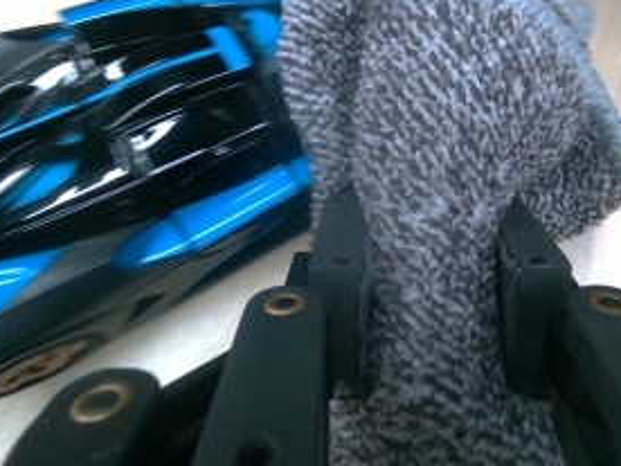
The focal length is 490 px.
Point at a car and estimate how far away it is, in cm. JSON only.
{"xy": [102, 167], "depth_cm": 9.1}
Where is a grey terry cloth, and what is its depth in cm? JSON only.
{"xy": [455, 113], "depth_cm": 7.7}
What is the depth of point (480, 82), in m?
0.077
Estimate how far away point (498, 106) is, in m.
0.078
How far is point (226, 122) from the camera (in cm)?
9.8
